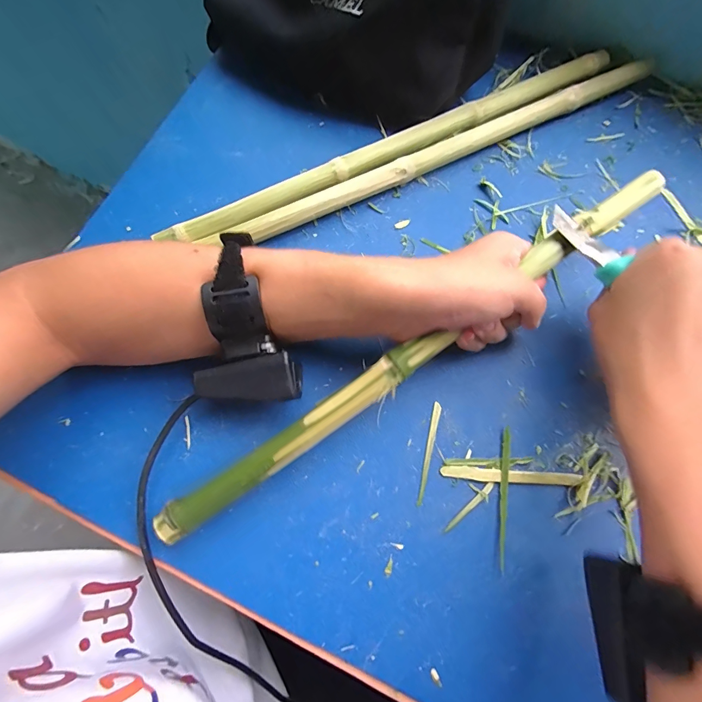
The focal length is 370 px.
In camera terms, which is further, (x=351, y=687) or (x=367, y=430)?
(x=351, y=687)

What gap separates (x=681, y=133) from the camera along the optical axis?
367 mm

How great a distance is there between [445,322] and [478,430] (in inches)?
3.82

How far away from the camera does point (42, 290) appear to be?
22.4 centimetres

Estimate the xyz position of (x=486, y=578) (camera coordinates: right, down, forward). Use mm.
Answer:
(93, 157, 254)

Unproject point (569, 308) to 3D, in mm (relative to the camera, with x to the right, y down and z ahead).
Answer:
(184, -36, 310)

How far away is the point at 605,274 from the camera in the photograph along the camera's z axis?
25.1 centimetres

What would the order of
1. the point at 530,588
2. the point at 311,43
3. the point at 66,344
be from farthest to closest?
the point at 311,43 > the point at 530,588 > the point at 66,344

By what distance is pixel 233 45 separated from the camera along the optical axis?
0.378m

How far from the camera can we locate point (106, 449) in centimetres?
27.5

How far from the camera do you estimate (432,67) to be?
33.0cm

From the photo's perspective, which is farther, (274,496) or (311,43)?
(311,43)

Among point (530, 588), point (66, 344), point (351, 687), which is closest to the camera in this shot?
point (66, 344)

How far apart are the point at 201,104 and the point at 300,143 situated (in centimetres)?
10.3

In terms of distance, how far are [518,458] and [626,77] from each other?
1.283 ft

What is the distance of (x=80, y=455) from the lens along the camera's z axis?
27.3 centimetres

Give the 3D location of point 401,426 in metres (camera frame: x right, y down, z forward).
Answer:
(0.039, 0.057, 0.281)

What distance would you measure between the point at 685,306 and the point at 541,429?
12.0 cm

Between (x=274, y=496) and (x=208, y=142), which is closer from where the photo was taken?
(x=274, y=496)

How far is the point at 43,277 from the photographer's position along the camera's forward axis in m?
0.232

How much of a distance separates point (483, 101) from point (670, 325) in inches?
10.73

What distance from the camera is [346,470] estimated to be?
0.272 m

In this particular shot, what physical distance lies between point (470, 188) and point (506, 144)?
0.063 meters
